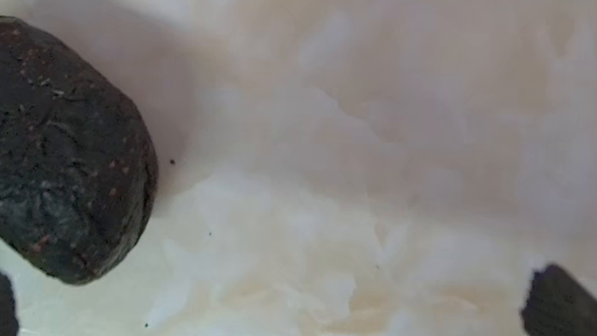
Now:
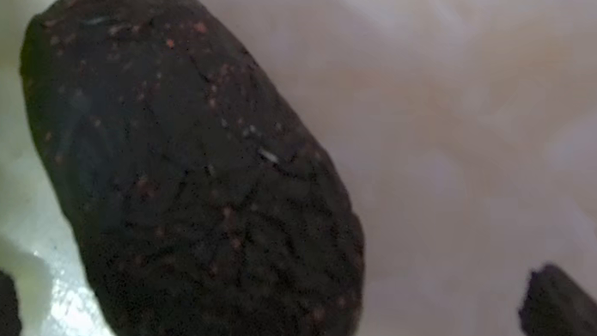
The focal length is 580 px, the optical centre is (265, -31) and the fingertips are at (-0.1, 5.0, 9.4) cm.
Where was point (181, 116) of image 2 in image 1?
[2, 83]
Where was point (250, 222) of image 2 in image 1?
[46, 131]
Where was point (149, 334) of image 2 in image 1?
out of view
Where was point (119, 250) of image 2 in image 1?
out of view
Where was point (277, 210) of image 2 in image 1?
[63, 122]
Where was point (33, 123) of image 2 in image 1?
out of view
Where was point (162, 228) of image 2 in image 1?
out of view
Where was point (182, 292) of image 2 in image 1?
[7, 181]
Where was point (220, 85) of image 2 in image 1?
[28, 61]
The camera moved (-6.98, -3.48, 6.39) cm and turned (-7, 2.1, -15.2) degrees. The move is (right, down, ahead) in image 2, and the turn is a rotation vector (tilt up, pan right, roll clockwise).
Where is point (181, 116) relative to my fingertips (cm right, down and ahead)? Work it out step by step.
In image 1: (2, 83)
Lens distortion: small
Corrected for the turn = (2, 83) rotated by (7, -2.1, 15.2) degrees = (-33, -63)
Parallax in x = -33 - 181 = -214 px
Pixels from centre = -33 - 265 = -298 px
Depth = (focal length × move right - pixels from centre × move ahead) / parallax = (580 × (-6.98) - (-298) × 6.39) / (-214) = (-4048.4 - (-1904.22)) / (-214) = -2144.18 / (-214) = 10.0 cm
Right of the camera = (x - centre x) × depth / focal length = (181 - 265) × 10.0 / 580 = -1.4 cm
Down from the camera = (y - centre y) × depth / focal length = (116 - (-31)) × 10.0 / 580 = 2.5 cm
From the fingertips = (right, down, depth) - fingertips = (-1.4, 2.5, 10.0) - (-0.1, 5.0, 9.4) = (-1.3, -2.5, 0.6) cm
Would closing now pinch that exact spot? no
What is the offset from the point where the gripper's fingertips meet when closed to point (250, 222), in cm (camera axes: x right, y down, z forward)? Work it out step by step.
In image 1: (46, 131)
Lens distortion: small
Corrected for the turn = (46, 131) rotated by (7, -2.1, 15.2) degrees = (1, -5)
Parallax in x = 1 - 250 = -249 px
Pixels from centre = 1 - 265 = -264 px
Depth = (focal length × move right - pixels from centre × move ahead) / parallax = (580 × (-6.98) - (-264) × 6.39) / (-249) = (-4048.4 - (-1686.96)) / (-249) = -2361.44 / (-249) = 9.5 cm
Right of the camera ≈ -0.2 cm
Down from the camera ≈ 3.9 cm
From the fingertips = (right, down, depth) - fingertips = (-0.2, 3.9, 9.5) - (-0.1, 5.0, 9.4) = (-0.1, -1.1, 0.1) cm
Would closing now pinch that exact spot? maybe
